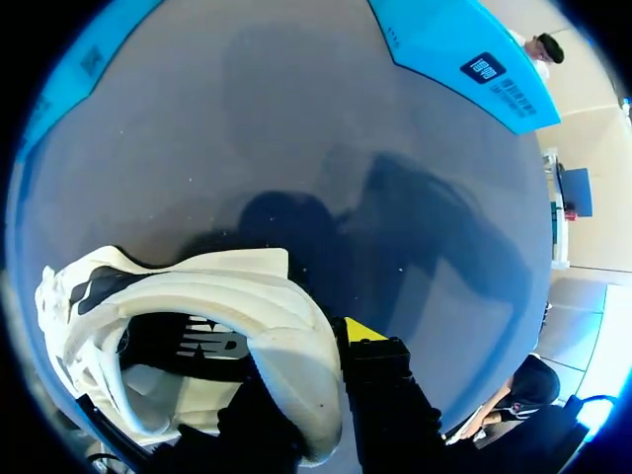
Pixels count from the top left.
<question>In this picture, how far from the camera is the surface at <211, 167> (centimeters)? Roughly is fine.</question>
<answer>Roughly 13 cm</answer>
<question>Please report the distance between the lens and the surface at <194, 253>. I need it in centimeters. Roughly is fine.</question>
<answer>Roughly 13 cm</answer>
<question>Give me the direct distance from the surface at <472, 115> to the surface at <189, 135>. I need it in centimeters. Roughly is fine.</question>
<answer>Roughly 36 cm</answer>
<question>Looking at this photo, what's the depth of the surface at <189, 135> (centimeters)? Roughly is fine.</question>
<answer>Roughly 12 cm</answer>
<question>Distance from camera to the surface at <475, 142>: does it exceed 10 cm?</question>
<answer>Yes</answer>
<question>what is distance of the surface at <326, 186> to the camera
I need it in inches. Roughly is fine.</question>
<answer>Roughly 6 in</answer>
